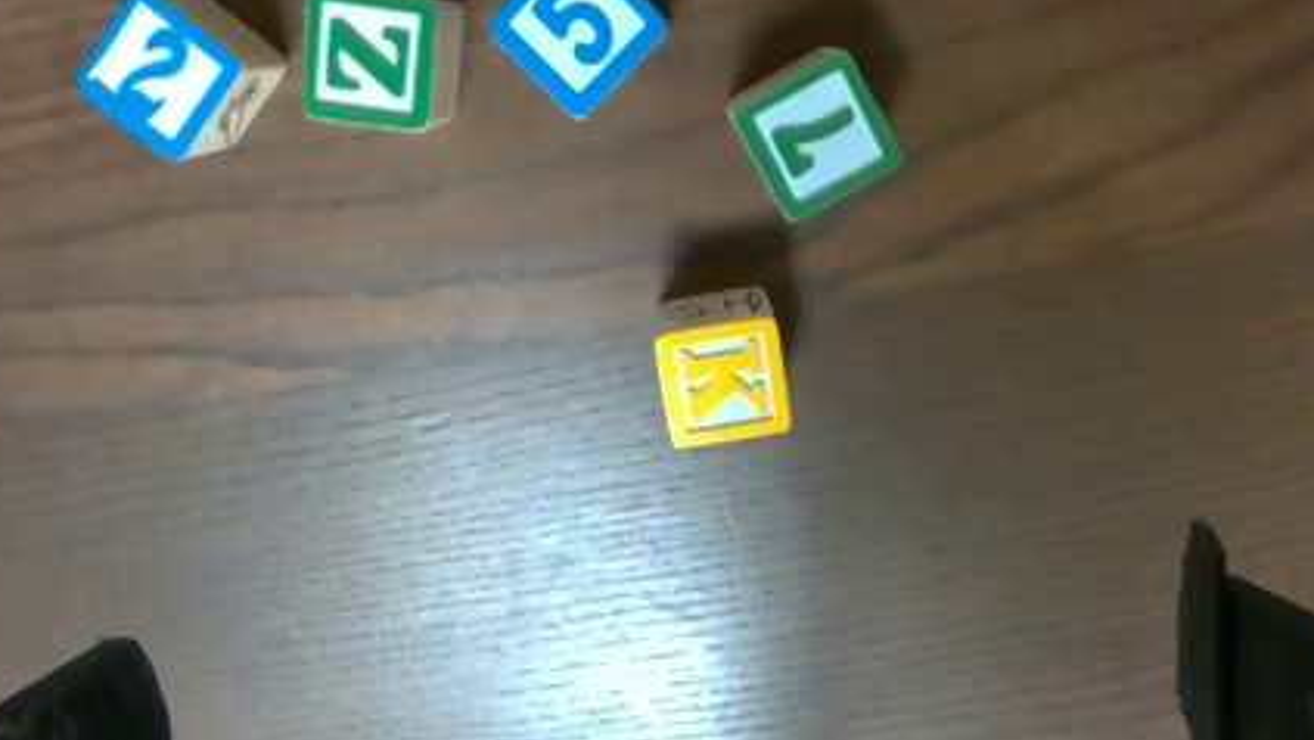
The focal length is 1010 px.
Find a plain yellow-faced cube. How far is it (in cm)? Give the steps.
Pixel: (722, 365)
Opposite edges: (659, 378), (782, 358)
Apparent size = √((782 - 659)² + (378 - 358)²) = 125 px
Real size ≈ 3.0 cm
Depth = focal length · real size / apparent size = 1010 · 3.0 / 125 = 24.2 cm
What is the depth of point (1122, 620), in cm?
29.8
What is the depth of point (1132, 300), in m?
0.271
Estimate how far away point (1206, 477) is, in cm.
28.5
